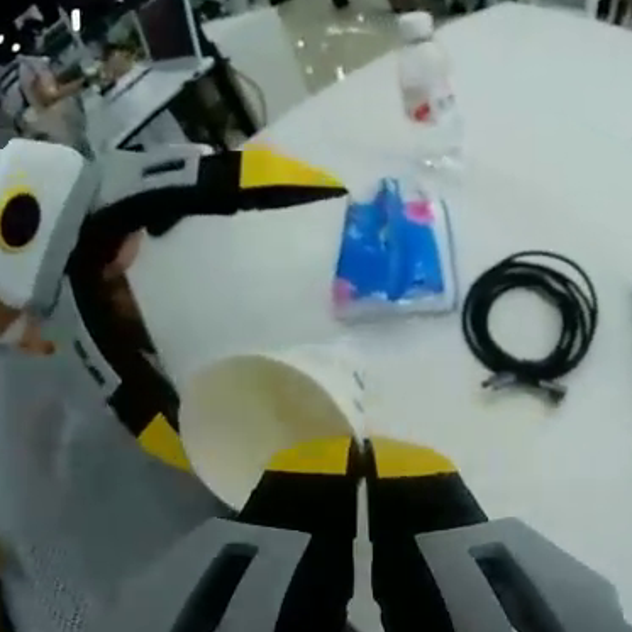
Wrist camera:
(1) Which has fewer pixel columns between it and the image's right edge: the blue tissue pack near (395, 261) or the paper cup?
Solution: the blue tissue pack
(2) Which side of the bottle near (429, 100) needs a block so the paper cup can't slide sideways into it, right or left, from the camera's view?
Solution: left
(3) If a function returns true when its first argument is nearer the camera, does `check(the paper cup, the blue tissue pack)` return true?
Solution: yes
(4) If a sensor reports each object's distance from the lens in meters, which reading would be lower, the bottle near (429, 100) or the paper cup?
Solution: the paper cup
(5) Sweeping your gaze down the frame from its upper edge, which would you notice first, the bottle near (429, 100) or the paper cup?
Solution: the bottle
